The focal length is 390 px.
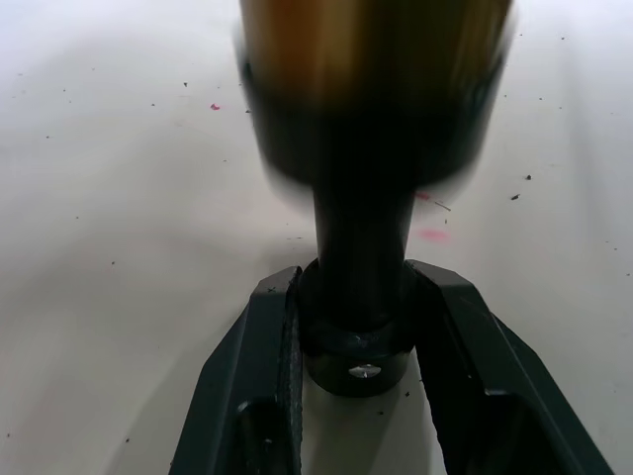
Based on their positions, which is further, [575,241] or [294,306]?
[575,241]

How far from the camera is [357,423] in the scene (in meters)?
0.091

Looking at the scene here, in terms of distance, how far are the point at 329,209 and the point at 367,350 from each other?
0.031 metres

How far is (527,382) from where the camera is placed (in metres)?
0.061

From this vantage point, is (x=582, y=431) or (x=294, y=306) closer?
(x=582, y=431)

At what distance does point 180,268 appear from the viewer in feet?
0.381

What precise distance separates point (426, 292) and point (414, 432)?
0.034m

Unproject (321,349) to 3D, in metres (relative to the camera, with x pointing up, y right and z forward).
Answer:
(-0.023, 0.000, 0.079)

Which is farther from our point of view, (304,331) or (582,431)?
(304,331)

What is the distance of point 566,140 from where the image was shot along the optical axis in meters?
0.156

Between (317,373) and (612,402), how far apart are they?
0.070m

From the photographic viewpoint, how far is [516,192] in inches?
5.41

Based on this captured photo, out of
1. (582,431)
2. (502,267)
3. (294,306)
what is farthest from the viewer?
(502,267)

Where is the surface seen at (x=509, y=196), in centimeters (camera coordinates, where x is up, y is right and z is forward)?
(1.4, 6.6, 13.6)

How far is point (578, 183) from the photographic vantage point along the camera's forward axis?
0.461 feet

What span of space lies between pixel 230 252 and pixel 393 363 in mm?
60

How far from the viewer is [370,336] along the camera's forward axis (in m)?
0.079

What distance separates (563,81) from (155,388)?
20.6 centimetres

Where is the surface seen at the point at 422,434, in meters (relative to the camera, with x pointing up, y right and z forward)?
(-0.045, 0.023, 0.089)

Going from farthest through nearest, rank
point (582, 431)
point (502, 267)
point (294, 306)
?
point (502, 267), point (294, 306), point (582, 431)

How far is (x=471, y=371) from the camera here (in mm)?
62

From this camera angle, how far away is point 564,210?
0.133 meters

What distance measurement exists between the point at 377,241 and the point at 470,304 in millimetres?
22
